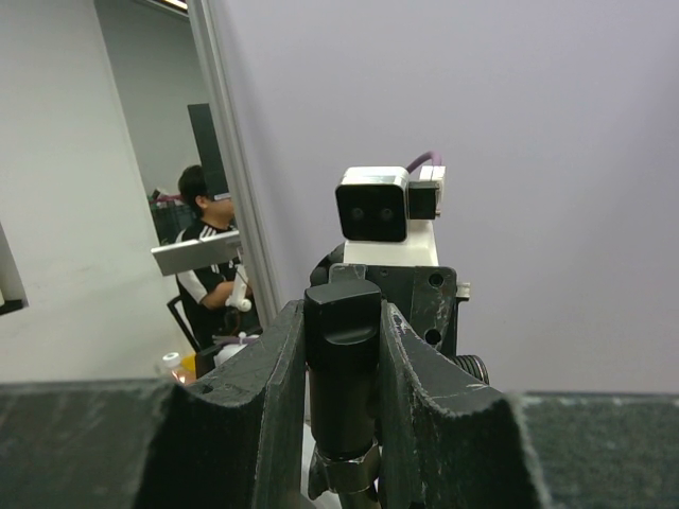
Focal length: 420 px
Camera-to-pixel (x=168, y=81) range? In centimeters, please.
305
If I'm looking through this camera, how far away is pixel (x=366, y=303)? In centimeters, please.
13
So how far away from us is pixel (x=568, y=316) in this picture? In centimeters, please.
60
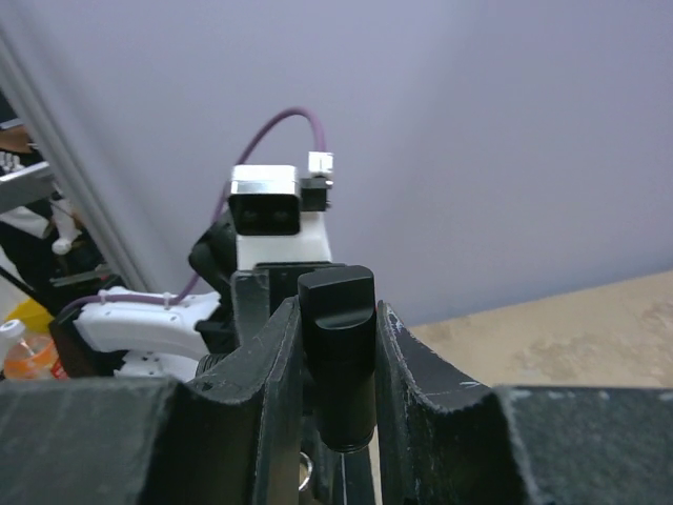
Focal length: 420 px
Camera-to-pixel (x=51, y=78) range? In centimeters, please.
56
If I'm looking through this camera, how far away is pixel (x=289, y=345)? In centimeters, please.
10
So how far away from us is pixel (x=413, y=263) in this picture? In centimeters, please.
74
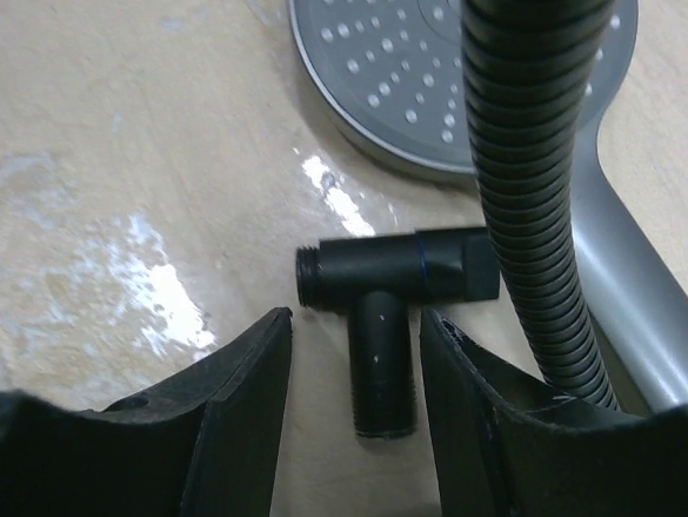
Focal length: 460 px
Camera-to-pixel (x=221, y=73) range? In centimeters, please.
17
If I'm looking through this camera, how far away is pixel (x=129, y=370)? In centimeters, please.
16
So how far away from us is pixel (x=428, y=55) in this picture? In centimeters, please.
15
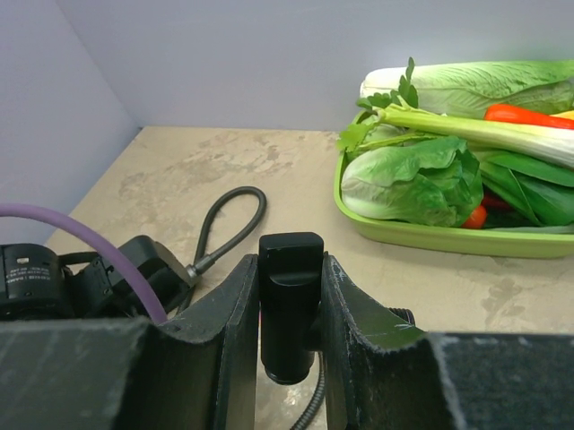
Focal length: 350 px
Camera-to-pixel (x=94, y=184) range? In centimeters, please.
82
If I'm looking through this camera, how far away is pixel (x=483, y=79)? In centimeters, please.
50
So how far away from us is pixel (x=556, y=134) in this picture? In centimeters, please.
43
